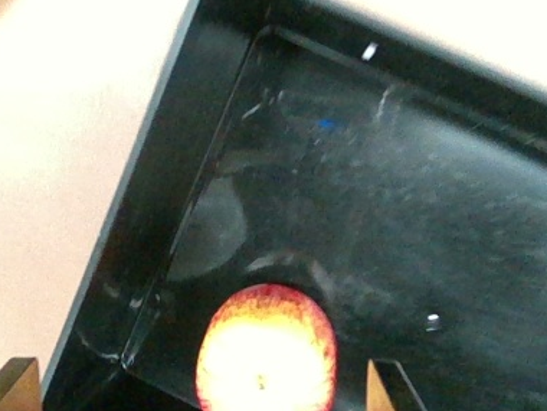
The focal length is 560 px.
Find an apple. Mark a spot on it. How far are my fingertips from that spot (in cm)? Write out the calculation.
Where the fingertips would meet: at (204, 390), depth ≈ 16.4 cm
Apple: at (265, 367), depth ≈ 25.7 cm
Ahead = object depth - fingertip depth = 25.7 - 16.4 = 9.3 cm
Right of the fingertips ≈ 2.2 cm
Down from the fingertips ≈ 2.4 cm
Straight-line distance = √(ahead² + right² + down²) = √(9.3² + 2.2² + 2.4²) = 9.9 cm
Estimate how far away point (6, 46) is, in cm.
32.9
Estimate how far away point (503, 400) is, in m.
0.301
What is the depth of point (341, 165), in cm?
30.0
